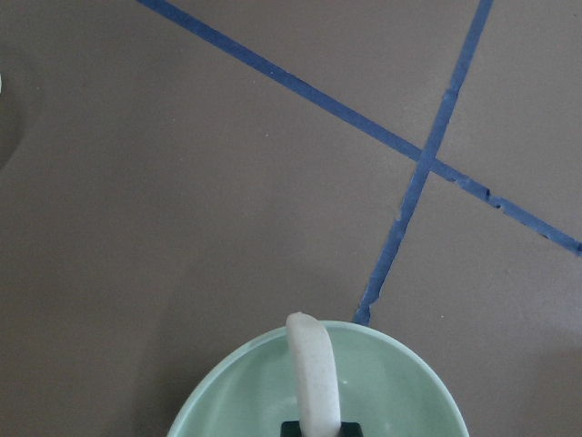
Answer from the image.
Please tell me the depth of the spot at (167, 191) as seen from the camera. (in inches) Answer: about 9.3 inches
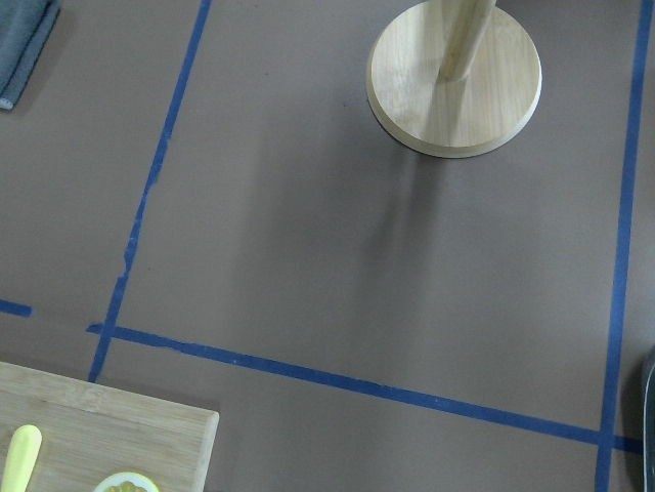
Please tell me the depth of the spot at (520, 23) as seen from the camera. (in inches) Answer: about 16.9 inches
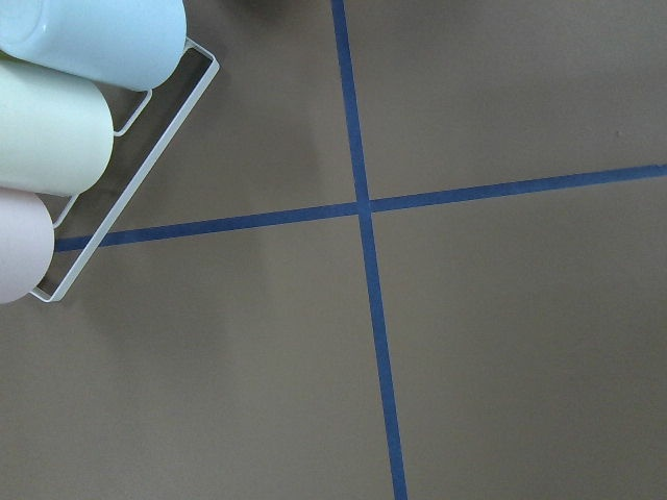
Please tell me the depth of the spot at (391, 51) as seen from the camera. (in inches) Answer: about 15.3 inches
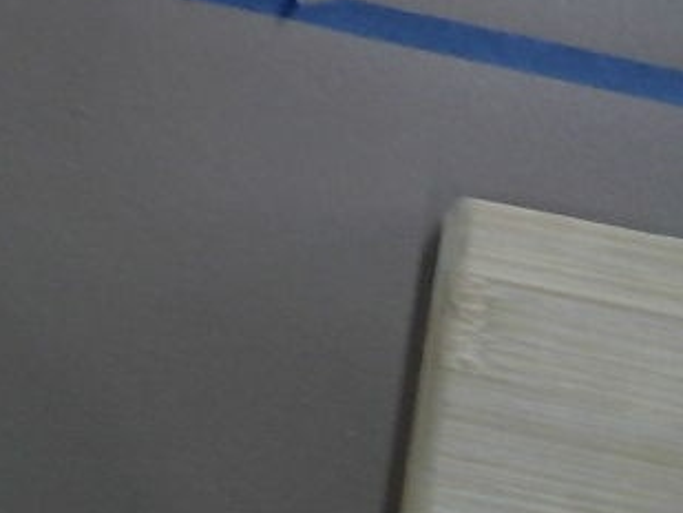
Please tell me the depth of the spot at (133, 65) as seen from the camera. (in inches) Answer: about 10.3 inches
